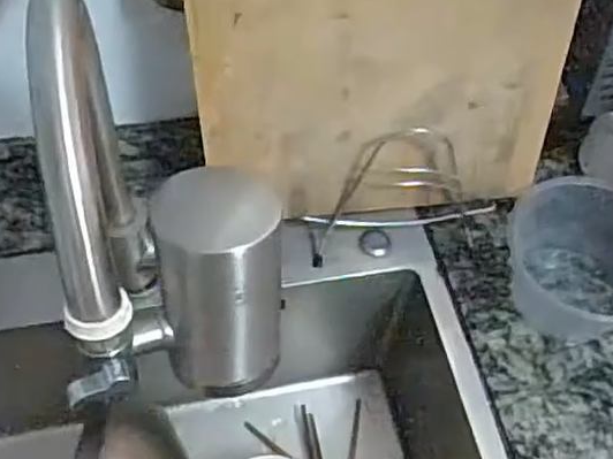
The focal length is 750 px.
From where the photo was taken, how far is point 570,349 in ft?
2.040

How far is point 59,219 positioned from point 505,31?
0.364 m

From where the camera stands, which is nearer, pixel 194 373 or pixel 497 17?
pixel 194 373

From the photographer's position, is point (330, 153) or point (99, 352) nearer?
point (99, 352)

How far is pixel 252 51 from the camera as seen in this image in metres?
0.522

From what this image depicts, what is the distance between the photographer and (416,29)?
535mm

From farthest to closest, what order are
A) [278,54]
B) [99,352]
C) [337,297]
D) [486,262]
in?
1. [337,297]
2. [486,262]
3. [278,54]
4. [99,352]

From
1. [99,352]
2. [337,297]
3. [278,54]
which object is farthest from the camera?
[337,297]

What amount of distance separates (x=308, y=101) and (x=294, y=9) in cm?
7.1

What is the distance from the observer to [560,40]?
547 mm

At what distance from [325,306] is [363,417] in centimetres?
12.6

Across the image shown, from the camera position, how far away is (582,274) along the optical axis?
65.8 centimetres

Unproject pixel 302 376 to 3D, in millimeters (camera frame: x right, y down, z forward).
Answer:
(-4, 164, 826)

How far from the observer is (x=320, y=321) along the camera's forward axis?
81.8 centimetres

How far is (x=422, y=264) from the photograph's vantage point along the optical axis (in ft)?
2.209

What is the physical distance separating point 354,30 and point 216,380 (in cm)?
27.2

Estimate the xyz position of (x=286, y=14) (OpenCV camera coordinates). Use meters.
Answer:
(-0.013, -0.144, 0.509)

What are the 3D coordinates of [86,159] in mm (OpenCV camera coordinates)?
(-90, -29, 312)

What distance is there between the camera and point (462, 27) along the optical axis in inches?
21.20

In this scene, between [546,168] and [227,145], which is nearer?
[227,145]

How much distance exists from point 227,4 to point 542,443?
15.88 inches

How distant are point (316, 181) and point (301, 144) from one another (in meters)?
0.041

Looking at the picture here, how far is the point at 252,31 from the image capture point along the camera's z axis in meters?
0.513
